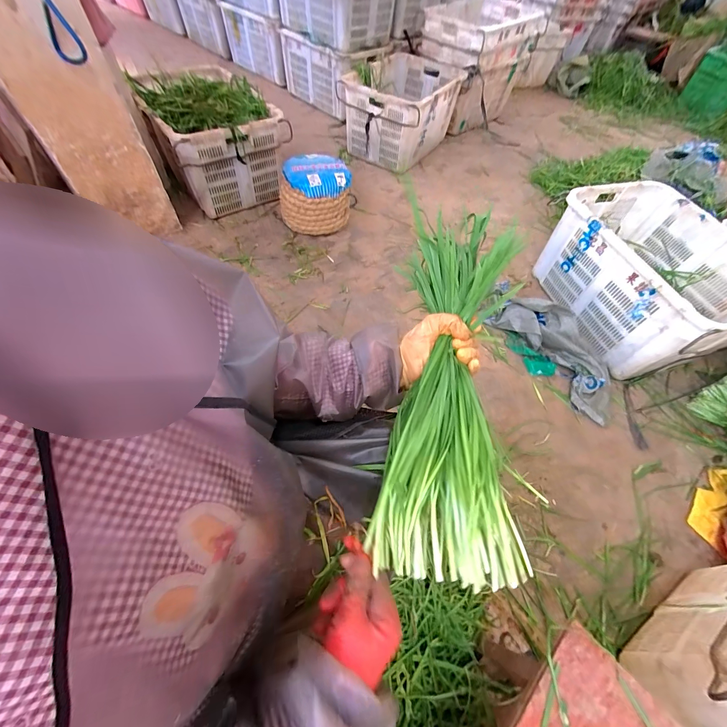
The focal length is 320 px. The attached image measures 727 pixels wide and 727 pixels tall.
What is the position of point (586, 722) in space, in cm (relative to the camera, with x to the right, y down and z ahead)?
(27.8, 44.7, 40.0)

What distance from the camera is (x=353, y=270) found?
1.415 meters

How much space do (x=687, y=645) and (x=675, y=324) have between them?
0.784 metres

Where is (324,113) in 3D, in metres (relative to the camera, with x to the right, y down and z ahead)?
(-0.256, -1.641, 2.109)

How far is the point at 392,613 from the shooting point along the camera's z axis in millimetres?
298

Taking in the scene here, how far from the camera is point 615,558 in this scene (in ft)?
2.873

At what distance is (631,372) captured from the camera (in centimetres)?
112.5

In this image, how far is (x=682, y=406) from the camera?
1.160 m

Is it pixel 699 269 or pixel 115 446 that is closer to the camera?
pixel 115 446

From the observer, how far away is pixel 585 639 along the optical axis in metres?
0.441

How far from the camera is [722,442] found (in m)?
1.106

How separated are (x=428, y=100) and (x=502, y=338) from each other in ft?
3.807

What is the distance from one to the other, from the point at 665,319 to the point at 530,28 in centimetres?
196.7

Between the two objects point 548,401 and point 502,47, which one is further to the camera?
point 502,47

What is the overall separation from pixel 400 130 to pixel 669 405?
1.668 metres

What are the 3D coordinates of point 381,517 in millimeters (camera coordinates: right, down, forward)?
(20, 165, 345)

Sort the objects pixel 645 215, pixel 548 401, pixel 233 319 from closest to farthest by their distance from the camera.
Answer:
pixel 233 319 < pixel 548 401 < pixel 645 215

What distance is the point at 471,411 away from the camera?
388 millimetres

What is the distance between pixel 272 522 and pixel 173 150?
1607mm

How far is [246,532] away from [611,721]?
0.534 meters

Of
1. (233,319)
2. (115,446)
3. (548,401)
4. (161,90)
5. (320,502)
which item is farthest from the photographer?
(161,90)

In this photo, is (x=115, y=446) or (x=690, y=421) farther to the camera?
(x=690, y=421)

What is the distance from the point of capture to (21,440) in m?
0.155
